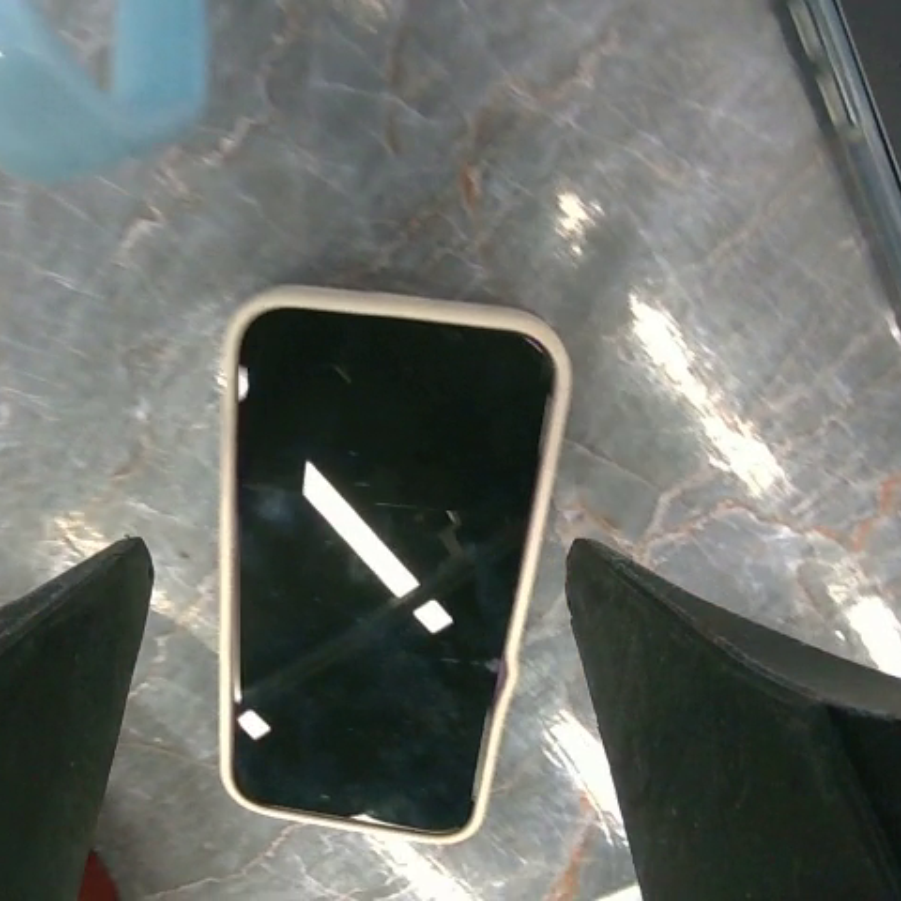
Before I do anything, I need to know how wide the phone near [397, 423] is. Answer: Around 3.0 inches, I'd say.
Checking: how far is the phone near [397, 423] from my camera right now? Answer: About 6.4 inches.
